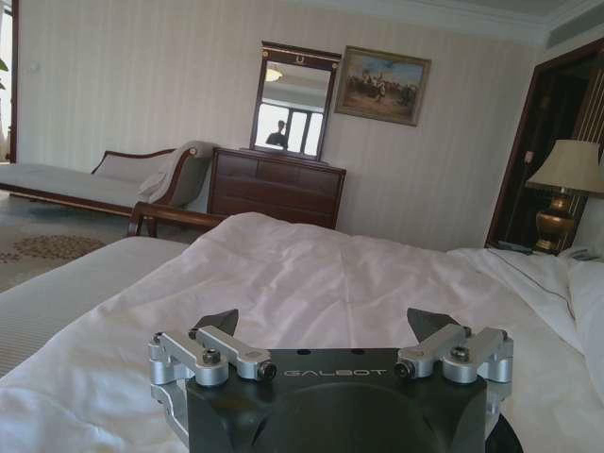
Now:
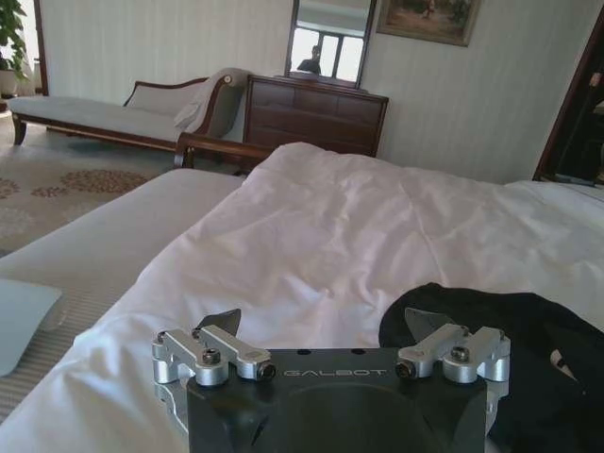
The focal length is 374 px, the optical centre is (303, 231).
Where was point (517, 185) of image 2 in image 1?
[457, 252]
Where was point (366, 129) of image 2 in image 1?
[326, 199]
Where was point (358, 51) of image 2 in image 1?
[318, 128]
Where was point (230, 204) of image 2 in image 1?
[158, 274]
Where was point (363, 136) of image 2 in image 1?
[324, 205]
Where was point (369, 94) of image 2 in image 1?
[328, 167]
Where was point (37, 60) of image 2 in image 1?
[9, 128]
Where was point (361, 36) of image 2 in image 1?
[323, 114]
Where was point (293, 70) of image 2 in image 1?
[258, 143]
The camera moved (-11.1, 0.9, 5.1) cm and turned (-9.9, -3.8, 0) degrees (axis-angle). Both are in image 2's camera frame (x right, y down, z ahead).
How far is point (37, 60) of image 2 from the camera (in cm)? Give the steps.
Match in image 1: (9, 128)
Lens distortion: small
Without the rotation = (9, 128) rotated by (9.9, 3.8, 0) degrees = (30, 61)
Disparity in x = 30 - 37 = -7 px, too small to triangulate
Depth by eye ~ 362.6 cm
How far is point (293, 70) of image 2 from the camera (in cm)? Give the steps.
Match in image 1: (258, 143)
Lens distortion: small
Without the rotation = (258, 143) rotated by (9.9, 3.8, 0) degrees = (281, 72)
Disparity in x = 281 - 293 = -12 px
Pixels from centre = 281 - 303 = -22 px
Depth = (focal length * move right - pixels from centre * move ahead) / disparity = (374 * (-11.1) - (-22) * 5.1) / (-12) = (-4151.4 - (-112.2)) / (-12) = -4039.2 / (-12) = 336.6 cm
